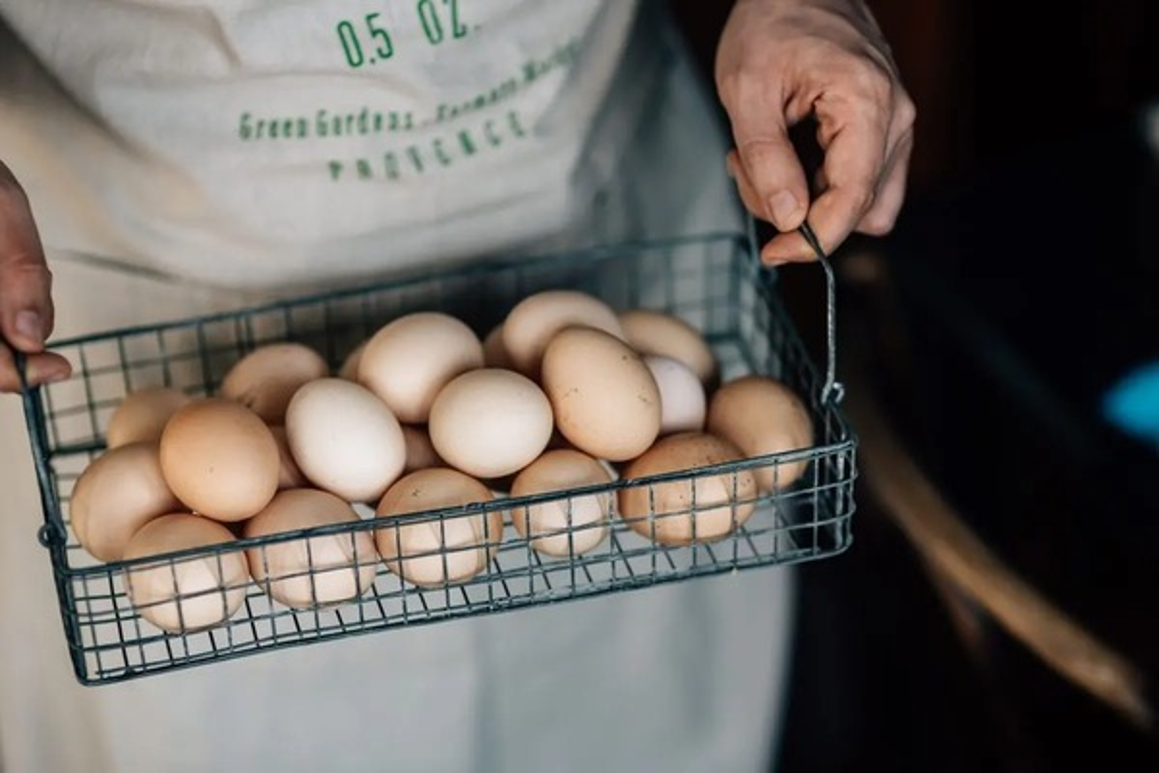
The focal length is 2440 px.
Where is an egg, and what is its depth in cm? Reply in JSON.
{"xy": [688, 491], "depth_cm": 98.7}
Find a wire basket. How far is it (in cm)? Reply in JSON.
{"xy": [510, 559], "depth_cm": 118.1}
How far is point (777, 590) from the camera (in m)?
1.32
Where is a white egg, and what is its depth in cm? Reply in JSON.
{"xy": [344, 439], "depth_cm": 98.1}
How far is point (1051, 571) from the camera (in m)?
1.34
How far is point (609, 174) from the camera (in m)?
1.20
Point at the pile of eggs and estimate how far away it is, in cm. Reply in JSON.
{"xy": [429, 458], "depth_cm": 102.3}
